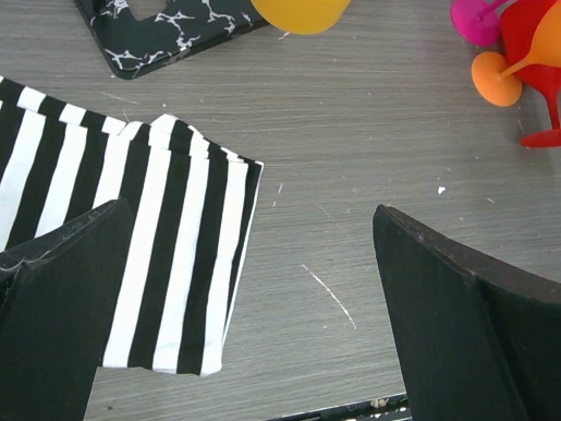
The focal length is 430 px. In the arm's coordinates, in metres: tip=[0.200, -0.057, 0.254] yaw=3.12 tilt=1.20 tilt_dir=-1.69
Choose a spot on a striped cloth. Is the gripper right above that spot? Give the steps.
Striped cloth: pixel (9, 161)
Where the gripper would land: (189, 260)
Gap right in the picture: about -0.155 m
Gap up in the picture: about 0.076 m
Picture right, in the arm's axes = (cos(yaw), sin(yaw)) = (cos(3.12), sin(3.12)) = (-1.000, 0.022)
Picture up, in the arm's axes = (-sin(yaw), cos(yaw)) = (-0.022, -1.000)
Move = gap right * picture right + gap up * picture up = -0.155 * (-1.000, 0.022) + 0.076 * (-0.022, -1.000) = (0.153, -0.079) m
New position = tip + move = (0.200, -0.057) + (0.153, -0.079) = (0.353, -0.136) m
Distance to move = sqrt(0.153^2 + (-0.079)^2) = 0.172 m
Lined up (within 0.02 m)? 0.172 >= 0.02, so no
